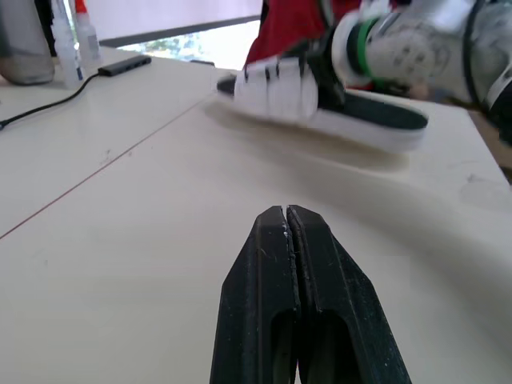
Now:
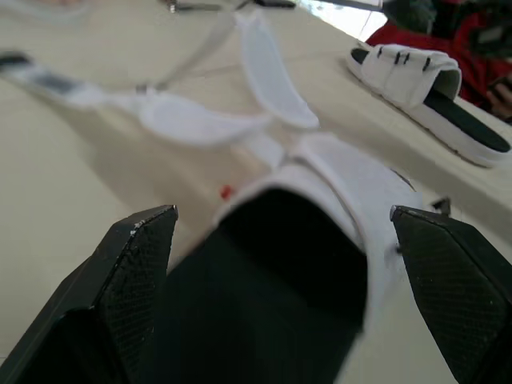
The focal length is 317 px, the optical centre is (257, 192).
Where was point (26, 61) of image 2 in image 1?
out of view
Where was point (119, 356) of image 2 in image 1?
on the gripper
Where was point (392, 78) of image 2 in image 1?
[272, 97]
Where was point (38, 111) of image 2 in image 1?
out of view
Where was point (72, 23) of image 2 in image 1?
out of view
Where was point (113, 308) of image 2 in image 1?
on the gripper
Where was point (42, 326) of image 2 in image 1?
on the gripper
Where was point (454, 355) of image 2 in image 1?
on the gripper
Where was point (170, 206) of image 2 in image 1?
on the gripper
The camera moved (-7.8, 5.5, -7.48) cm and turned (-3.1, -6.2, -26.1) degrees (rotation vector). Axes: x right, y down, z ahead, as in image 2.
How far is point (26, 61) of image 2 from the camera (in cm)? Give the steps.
Match in image 1: out of view, so can't triangulate
Depth by eye ≈ 23.2 cm
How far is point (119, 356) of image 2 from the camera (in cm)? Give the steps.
Match in image 1: it moves with the camera, so can't triangulate
Depth by eye ≈ 6.2 cm
